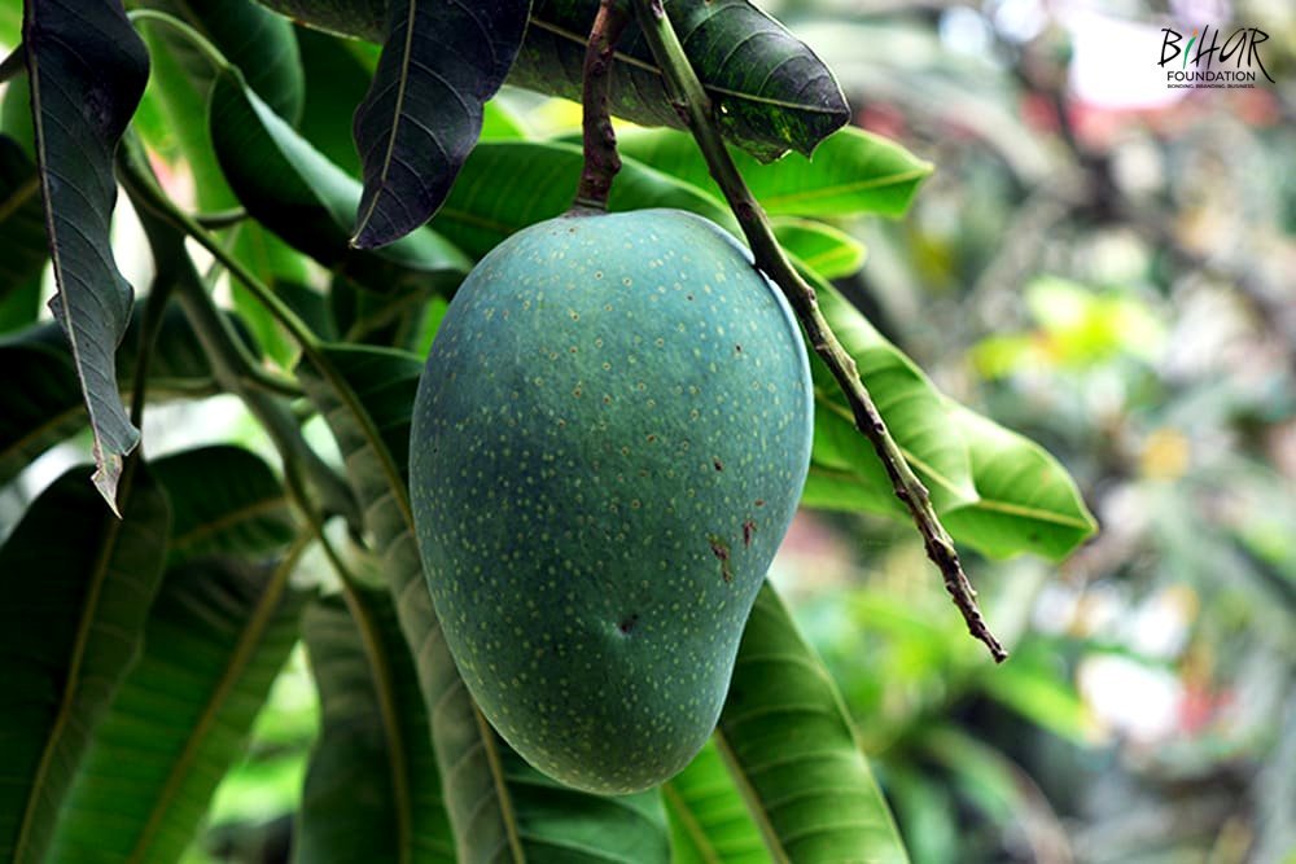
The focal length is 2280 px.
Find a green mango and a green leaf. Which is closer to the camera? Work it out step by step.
Green mango: pixel (607, 485), depth ≈ 41.4 cm
Green leaf: pixel (801, 181), depth ≈ 58.7 cm
Compare the depths: 41.4 < 58.7
Closer: green mango
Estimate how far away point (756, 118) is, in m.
0.442
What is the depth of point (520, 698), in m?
0.423
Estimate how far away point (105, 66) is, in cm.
45.4
